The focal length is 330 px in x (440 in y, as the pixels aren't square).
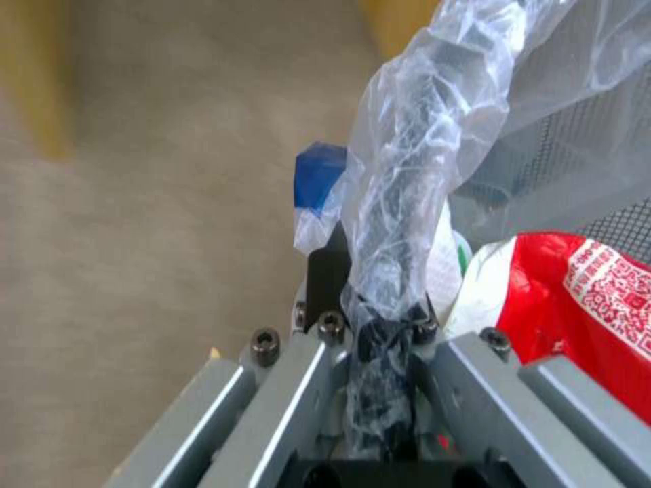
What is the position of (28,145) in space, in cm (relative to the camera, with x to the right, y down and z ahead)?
(-48.4, -11.9, 52.7)

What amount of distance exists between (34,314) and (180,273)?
7.35 inches

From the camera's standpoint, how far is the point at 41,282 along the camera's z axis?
457mm

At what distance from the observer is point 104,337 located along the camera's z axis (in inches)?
17.61

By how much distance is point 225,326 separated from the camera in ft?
1.613

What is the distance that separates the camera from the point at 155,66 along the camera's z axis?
0.648m

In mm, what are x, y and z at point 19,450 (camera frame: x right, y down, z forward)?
(-361, 180, 382)

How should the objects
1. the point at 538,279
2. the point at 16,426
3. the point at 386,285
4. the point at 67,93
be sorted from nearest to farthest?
the point at 386,285, the point at 538,279, the point at 16,426, the point at 67,93

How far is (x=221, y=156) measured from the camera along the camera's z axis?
0.603m

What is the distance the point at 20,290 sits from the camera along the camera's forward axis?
1.469 ft

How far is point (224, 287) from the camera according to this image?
0.514 meters

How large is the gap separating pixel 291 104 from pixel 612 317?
0.642 m

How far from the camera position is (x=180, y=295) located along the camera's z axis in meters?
0.494

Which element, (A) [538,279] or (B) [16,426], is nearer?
(A) [538,279]

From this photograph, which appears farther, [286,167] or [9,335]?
[286,167]

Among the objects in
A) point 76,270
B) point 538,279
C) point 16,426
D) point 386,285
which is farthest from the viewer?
point 76,270

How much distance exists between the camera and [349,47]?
798 mm

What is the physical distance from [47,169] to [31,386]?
10.27 inches

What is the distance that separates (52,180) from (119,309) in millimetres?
205

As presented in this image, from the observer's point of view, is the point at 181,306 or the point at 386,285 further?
the point at 181,306

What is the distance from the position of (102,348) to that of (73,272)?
0.331ft

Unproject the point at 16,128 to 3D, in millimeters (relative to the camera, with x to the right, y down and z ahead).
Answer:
(-509, -141, 533)

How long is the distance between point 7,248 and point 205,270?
0.271 m
